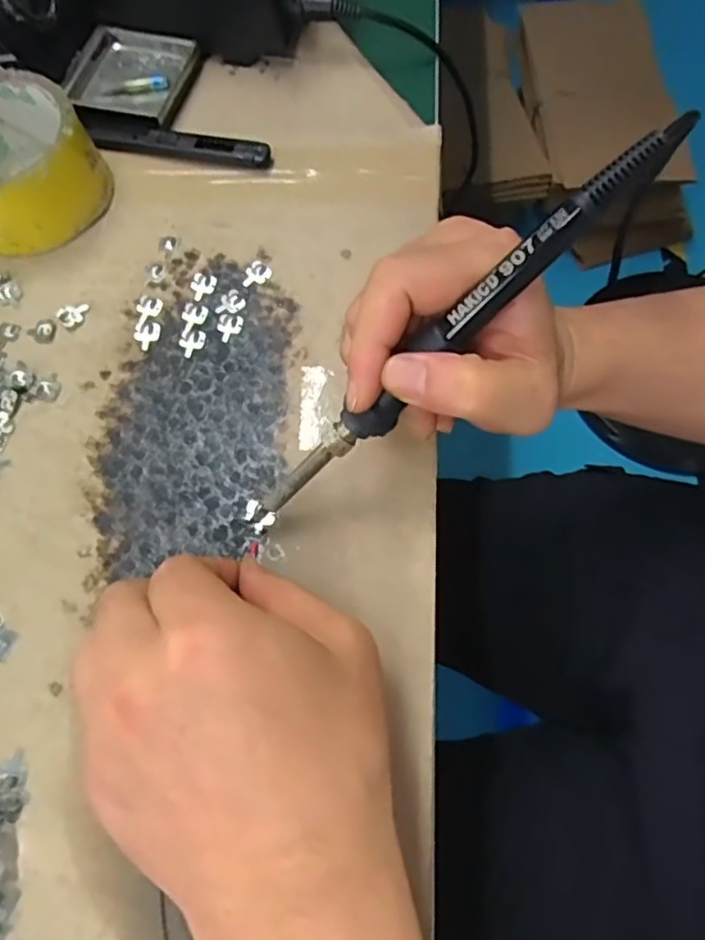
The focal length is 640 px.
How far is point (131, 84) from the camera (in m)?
0.383
